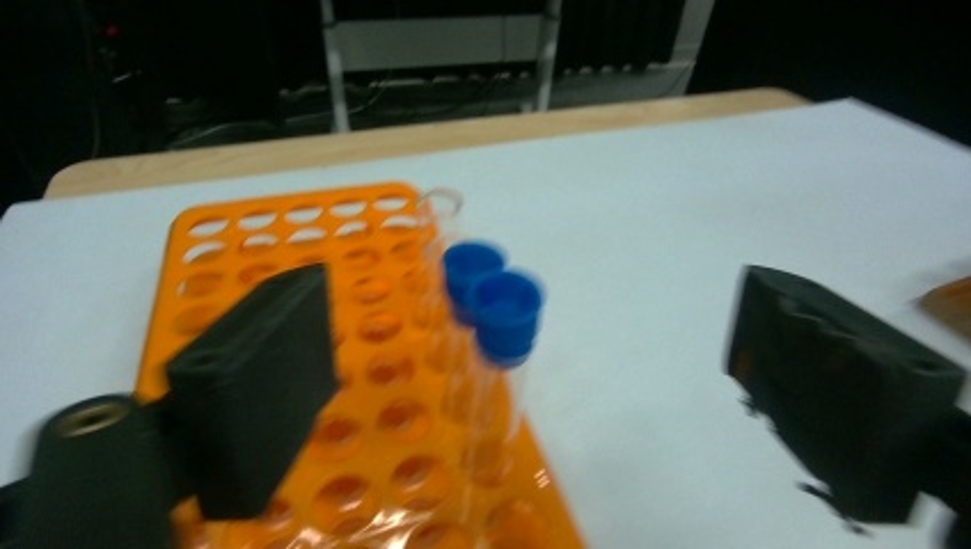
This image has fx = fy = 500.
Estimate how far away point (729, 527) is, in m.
0.19
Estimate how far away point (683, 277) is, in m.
0.31
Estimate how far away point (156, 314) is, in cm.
19.5
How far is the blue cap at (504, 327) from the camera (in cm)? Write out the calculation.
Actual size ≈ 2.1 cm
Endpoints: (504, 273), (504, 367)
Size in pixels = 367 - 273 = 94 px
Depth = focal length * actual size / size in pixels = 500 * 2.1 / 94 = 11.2 cm
